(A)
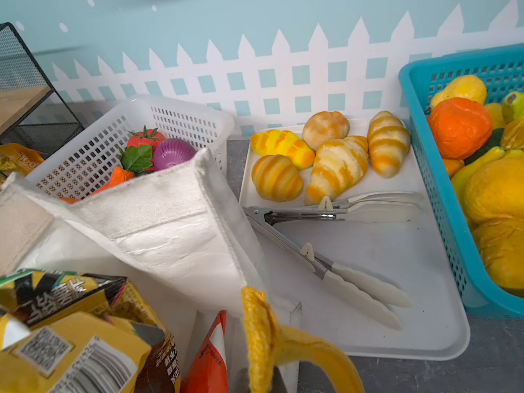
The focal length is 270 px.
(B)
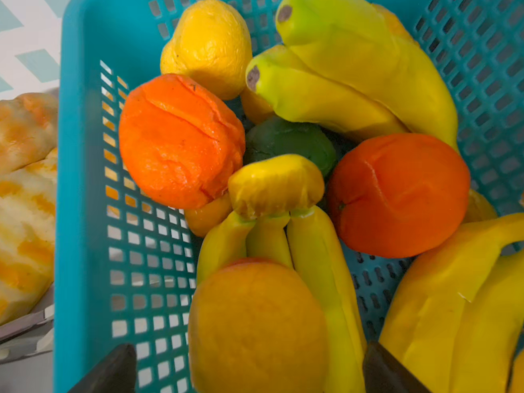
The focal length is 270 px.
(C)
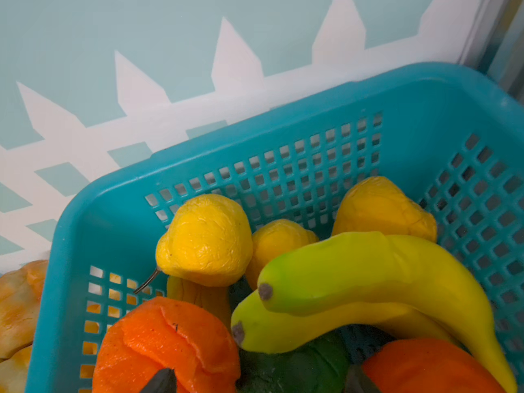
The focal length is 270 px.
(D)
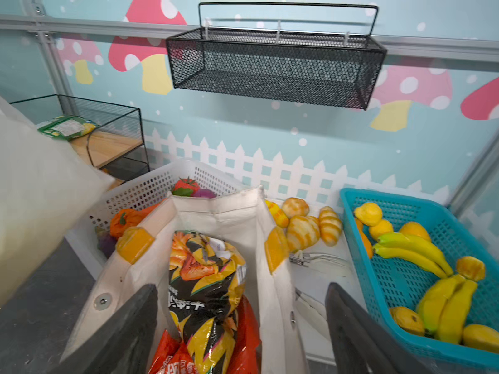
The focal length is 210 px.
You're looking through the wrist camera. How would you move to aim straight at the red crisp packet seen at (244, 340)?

right by 5mm, then down by 212mm

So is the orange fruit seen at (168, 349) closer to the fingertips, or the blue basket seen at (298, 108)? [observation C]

the orange fruit

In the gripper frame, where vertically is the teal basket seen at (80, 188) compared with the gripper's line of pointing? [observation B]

up by 39mm

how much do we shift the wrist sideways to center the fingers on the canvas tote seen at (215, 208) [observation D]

left by 36mm

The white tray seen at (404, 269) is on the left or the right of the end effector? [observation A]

right

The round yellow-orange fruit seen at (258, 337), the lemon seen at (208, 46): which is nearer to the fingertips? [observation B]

the round yellow-orange fruit

